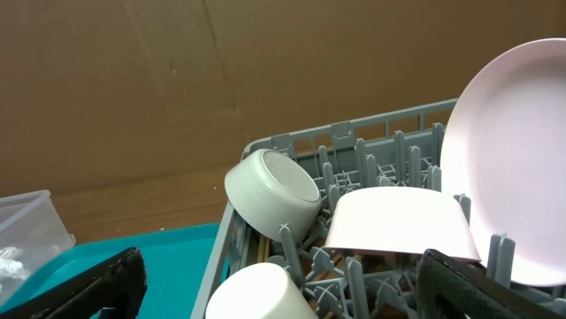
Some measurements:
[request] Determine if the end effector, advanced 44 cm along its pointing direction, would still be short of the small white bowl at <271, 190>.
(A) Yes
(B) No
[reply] B
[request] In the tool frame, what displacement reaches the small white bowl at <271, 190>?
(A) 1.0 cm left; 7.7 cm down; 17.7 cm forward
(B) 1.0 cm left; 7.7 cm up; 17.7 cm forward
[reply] A
